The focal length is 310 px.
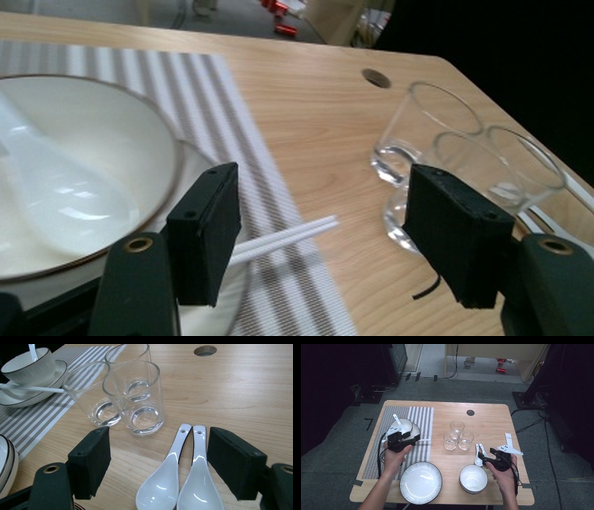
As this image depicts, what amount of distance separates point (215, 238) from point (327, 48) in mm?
452

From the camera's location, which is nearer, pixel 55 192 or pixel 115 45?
pixel 55 192

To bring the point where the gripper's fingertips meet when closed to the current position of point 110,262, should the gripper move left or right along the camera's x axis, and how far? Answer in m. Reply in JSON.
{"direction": "left", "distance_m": 0.046}

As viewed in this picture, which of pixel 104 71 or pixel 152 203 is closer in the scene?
pixel 152 203

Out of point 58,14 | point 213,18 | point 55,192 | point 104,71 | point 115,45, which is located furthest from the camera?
point 213,18

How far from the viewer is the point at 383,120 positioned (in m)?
0.385

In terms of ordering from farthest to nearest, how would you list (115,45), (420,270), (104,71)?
(115,45), (104,71), (420,270)

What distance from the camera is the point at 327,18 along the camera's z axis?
208.5 cm

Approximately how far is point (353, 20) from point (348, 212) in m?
1.881

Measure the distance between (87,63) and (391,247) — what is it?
32.1cm

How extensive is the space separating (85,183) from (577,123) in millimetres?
1237

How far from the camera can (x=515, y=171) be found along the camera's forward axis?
23.4 cm

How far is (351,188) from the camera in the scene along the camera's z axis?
0.933ft

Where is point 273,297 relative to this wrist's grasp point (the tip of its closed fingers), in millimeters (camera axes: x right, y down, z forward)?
(-24, 76, 82)

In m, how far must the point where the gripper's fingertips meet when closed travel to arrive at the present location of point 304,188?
0.153

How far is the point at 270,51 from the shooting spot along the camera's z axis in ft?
1.342

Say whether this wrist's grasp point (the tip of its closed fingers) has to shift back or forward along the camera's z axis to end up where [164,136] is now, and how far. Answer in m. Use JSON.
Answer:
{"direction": "forward", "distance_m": 0.046}

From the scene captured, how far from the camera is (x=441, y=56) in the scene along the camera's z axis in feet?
4.400

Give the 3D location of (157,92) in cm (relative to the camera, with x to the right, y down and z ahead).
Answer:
(-13.1, -7.1, 28.6)

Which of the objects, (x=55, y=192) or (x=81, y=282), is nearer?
(x=81, y=282)

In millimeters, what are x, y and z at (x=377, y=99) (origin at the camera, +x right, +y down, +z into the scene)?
(110, -94, 415)

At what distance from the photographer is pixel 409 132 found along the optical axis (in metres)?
0.268

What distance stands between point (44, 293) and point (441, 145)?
25.0 cm

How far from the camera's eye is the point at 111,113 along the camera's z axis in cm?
16.1

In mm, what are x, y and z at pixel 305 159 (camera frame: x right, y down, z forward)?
(9, -9, 292)

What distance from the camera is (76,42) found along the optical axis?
296mm

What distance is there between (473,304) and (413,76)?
49.7 centimetres
